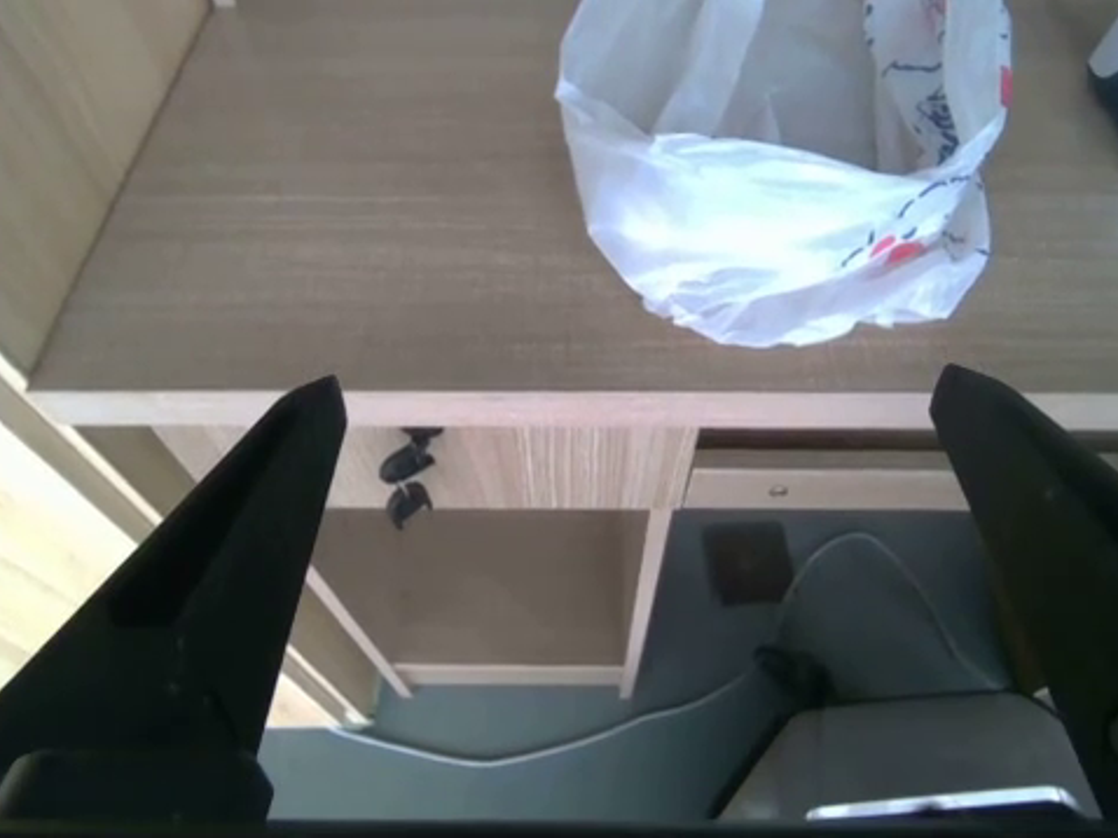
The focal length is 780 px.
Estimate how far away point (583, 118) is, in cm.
38.6
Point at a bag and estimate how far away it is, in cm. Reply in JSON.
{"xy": [798, 169], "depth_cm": 30.8}
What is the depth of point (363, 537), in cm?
75.9
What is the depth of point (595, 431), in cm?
41.0
